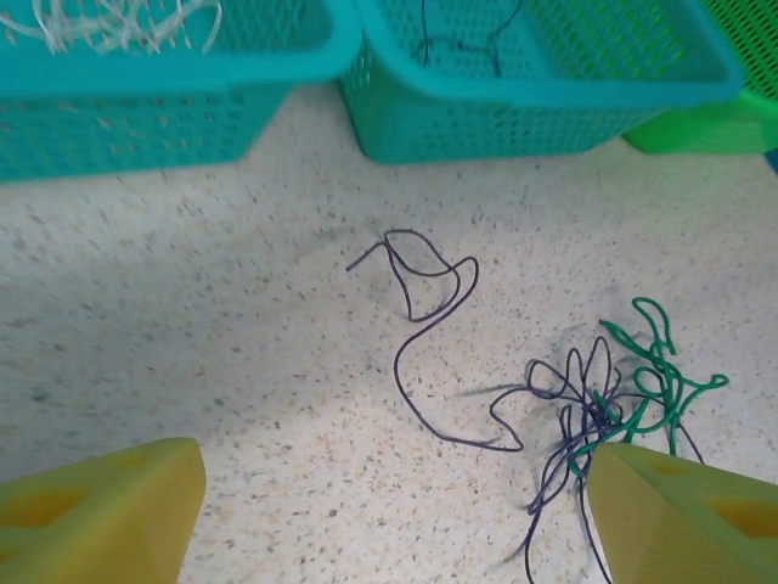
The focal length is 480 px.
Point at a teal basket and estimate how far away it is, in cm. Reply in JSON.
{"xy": [581, 69], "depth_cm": 38.0}
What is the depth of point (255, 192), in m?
0.27
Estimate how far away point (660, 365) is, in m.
0.29
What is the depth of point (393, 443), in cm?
24.1
